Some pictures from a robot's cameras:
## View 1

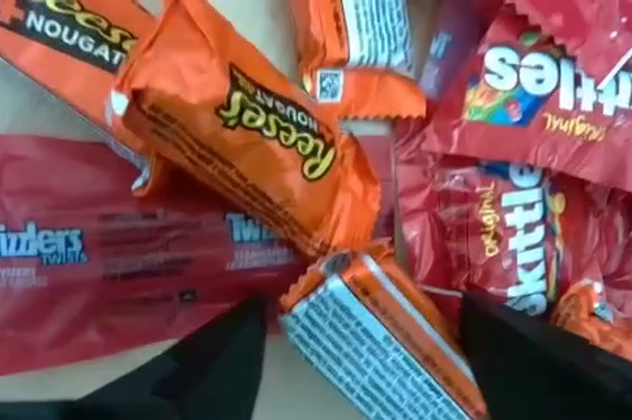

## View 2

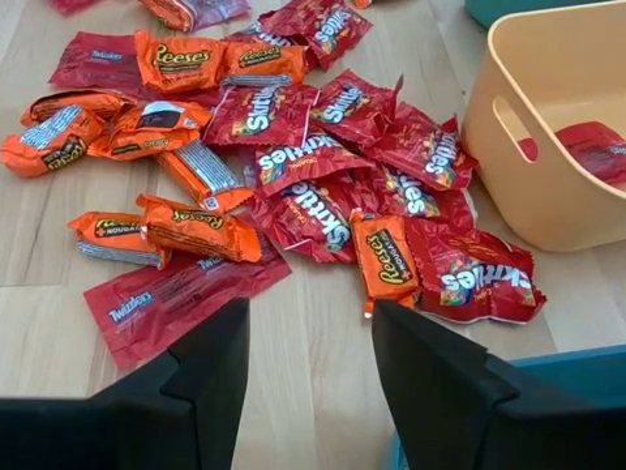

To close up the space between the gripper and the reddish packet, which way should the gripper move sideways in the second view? right
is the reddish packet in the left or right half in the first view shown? left
